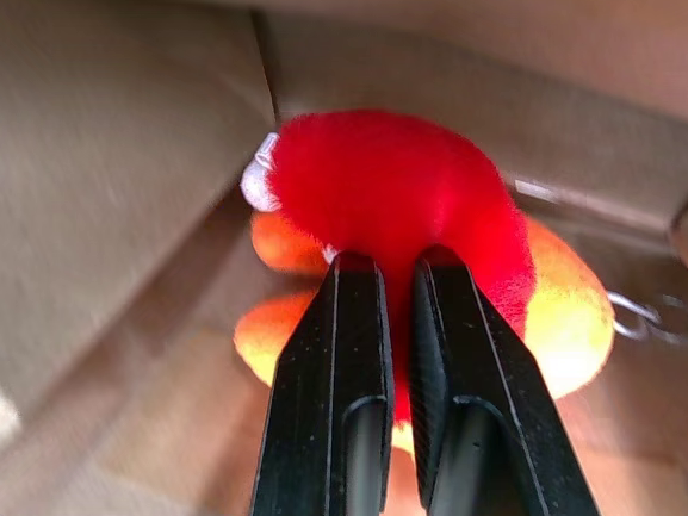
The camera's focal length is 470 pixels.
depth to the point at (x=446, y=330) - 6.9 cm
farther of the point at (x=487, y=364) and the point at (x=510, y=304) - The point at (x=510, y=304)
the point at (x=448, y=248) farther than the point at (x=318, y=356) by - 2.4 cm
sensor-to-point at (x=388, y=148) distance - 10.4 cm
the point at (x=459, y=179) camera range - 10.1 cm
